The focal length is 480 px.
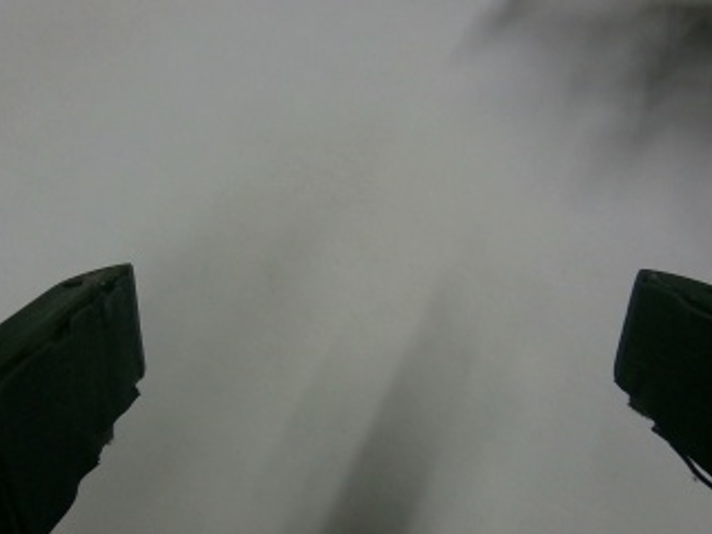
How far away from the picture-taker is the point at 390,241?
7.37 inches

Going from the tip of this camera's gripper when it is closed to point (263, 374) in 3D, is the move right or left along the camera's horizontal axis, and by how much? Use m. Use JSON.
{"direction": "left", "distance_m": 0.035}

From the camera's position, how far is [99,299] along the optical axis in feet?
0.246

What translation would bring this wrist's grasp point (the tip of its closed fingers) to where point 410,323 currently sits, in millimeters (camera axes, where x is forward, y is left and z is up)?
(58, -15, -12)

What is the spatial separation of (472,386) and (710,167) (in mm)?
162

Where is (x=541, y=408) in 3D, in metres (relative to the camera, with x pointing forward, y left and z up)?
(0.163, -0.062, -0.047)

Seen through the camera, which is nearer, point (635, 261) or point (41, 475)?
point (41, 475)

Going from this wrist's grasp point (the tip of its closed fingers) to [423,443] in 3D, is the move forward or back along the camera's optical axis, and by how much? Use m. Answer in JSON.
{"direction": "forward", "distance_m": 0.039}

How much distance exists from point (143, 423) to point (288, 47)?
181 millimetres

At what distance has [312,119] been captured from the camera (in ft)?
0.697

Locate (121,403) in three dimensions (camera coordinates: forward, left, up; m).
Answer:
(0.079, 0.040, -0.023)

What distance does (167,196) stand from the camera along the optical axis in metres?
0.184

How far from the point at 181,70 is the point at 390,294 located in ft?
0.469

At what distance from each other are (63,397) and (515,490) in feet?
0.435

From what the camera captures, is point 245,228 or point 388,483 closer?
point 388,483

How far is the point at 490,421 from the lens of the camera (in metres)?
0.159

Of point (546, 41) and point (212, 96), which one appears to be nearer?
point (212, 96)

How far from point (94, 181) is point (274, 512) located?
0.139 m

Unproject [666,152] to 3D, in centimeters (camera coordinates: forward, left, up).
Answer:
(22.8, -14.3, 5.3)

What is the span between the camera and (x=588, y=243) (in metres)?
0.198

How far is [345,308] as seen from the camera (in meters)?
0.172

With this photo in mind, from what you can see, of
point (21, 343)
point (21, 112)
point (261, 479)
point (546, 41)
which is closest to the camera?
point (21, 343)

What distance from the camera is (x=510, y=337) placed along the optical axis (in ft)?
0.571

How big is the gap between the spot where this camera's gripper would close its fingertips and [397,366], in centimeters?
5.7

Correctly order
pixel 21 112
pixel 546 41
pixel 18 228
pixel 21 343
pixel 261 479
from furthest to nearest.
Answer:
pixel 546 41 > pixel 21 112 > pixel 18 228 > pixel 261 479 > pixel 21 343

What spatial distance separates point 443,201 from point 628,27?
170 millimetres

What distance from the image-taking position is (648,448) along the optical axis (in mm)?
161
